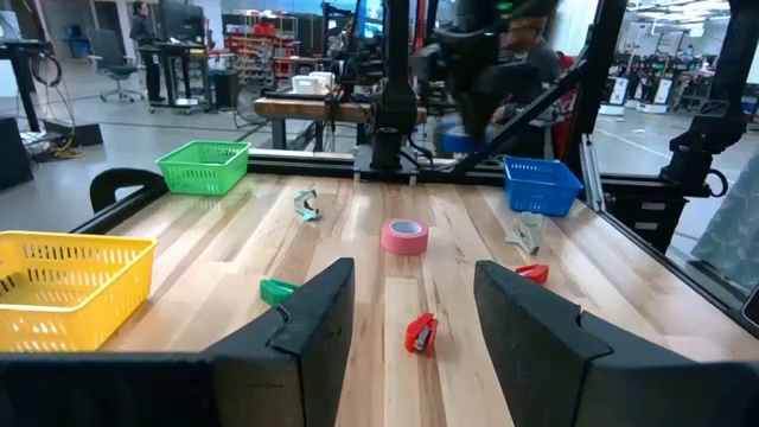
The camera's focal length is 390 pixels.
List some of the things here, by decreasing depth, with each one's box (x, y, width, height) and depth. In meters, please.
1. office chair: [87, 28, 58, 74], 4.053 m
2. computer monitor: [159, 0, 46, 44], 3.627 m
3. wooden workbench: [254, 97, 173, 26], 1.436 m
4. blue plastic basket: [504, 157, 79, 60], 0.617 m
5. green plastic basket: [157, 141, 93, 55], 0.605 m
6. pink tape roll: [381, 218, 47, 37], 0.481 m
7. green clamp: [260, 279, 39, 27], 0.374 m
8. yellow plastic basket: [0, 231, 157, 121], 0.373 m
9. red clamp: [404, 313, 35, 43], 0.332 m
10. wooden workbench: [103, 174, 656, 253], 0.325 m

